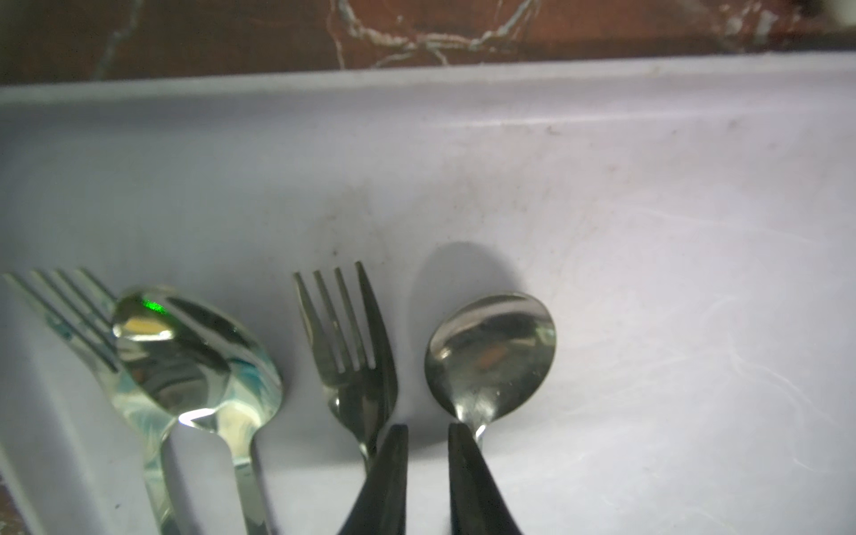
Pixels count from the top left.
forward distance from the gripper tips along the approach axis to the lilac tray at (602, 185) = 2.1cm
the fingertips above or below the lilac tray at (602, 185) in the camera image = Below
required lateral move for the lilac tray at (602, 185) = Right
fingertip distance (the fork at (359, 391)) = 2.6cm
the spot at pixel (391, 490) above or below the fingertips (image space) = Below
